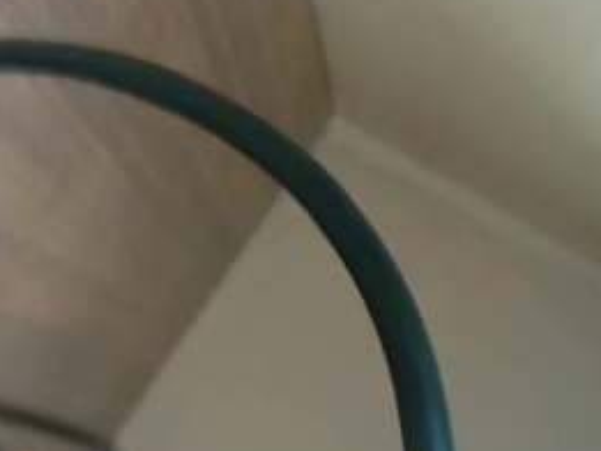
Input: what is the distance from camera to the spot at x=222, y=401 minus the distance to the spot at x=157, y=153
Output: 22.8 cm.
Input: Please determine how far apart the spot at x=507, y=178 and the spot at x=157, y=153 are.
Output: 39.6 cm.
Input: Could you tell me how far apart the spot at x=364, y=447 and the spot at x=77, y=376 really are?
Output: 32.1 cm.
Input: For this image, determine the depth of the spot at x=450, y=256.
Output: 90.4 cm.
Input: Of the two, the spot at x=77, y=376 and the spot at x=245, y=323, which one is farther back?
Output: The spot at x=245, y=323.
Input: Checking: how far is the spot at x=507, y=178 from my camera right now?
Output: 83.9 cm.
